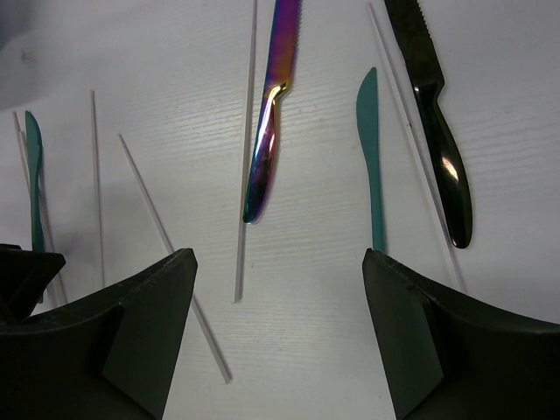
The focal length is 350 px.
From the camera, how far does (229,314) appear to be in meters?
0.277

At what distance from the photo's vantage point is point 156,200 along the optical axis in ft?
0.963

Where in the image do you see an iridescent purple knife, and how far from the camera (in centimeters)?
(273, 105), 24.9 centimeters

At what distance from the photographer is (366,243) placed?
0.237 m

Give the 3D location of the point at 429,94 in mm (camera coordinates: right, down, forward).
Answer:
(95, -72, 214)

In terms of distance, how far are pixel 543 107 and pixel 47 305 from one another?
0.444 metres

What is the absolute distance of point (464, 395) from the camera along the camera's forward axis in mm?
67

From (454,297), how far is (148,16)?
1.010ft

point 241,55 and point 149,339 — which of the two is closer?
point 149,339

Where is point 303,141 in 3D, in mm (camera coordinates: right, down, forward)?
(19, -48, 247)

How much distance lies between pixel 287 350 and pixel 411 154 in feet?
0.552

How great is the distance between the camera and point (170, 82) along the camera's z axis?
0.281 metres

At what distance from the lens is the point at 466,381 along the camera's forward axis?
65 mm

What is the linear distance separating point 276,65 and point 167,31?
4.04 inches

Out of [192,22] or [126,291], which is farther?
[192,22]

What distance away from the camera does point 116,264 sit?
31.3 centimetres

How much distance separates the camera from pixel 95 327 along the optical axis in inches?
2.79

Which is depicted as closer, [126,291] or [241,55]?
[126,291]
